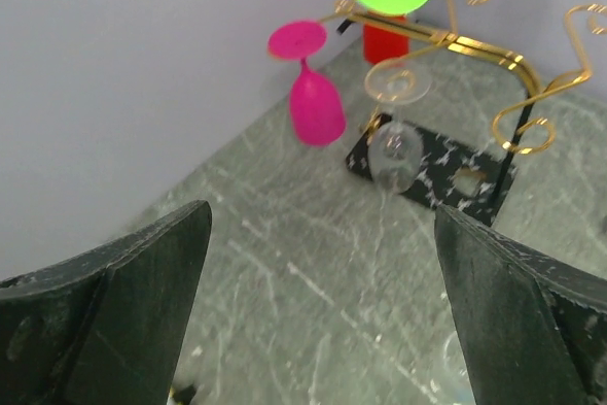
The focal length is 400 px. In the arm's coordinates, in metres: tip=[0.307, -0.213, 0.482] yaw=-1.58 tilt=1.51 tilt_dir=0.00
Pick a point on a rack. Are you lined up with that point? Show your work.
Rack: at (479, 44)
Going straight down, the gripper lands at: (371, 390)
Error right in the image ≈ 0.152 m
Error up in the image ≈ 0.313 m
Image right, in the arm's axes = (cos(yaw), sin(yaw)) = (cos(-1.58), sin(-1.58)) = (-0.009, -1.000)
Image up, in the arm's axes = (-sin(yaw), cos(yaw)) = (1.000, -0.009)
Move = error right × image right + error up × image up = 0.152 × (-0.009, -1.000) + 0.313 × (1.000, -0.009) = (0.312, -0.155) m
New position = tip + move = (0.307, -0.213) + (0.312, -0.155) = (0.619, -0.368) m
Distance to move = √(0.312² + (-0.155)²) = 0.348 m
Lined up (within 0.02 m)? 0.348 ≥ 0.02, so no
